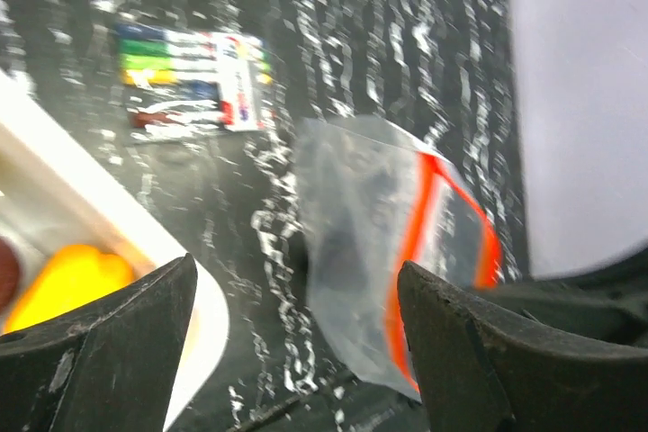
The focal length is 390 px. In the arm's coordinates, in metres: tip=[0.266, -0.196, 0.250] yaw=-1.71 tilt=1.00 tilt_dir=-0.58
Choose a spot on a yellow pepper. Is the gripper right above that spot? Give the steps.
Yellow pepper: pixel (85, 274)
Where the gripper would land: (152, 239)
Offset right in the picture ≈ -0.058 m
Offset up in the picture ≈ -0.019 m
Picture right, in the arm's axes = (cos(yaw), sin(yaw)) = (cos(-1.71), sin(-1.71)) = (-0.139, -0.990)
Picture up, in the arm's axes = (-sin(yaw), cos(yaw)) = (0.990, -0.139)
Move = offset right · picture right + offset up · picture up = -0.058 · (-0.139, -0.990) + (-0.019) · (0.990, -0.139) = (-0.011, 0.060) m
Goal = tip + move = (0.266, -0.196) + (-0.011, 0.060) = (0.255, -0.136) m
Length of the move = √((-0.011)² + 0.060²) = 0.061 m
Lined up (within 0.02 m)? 0.061 ≥ 0.02, so no
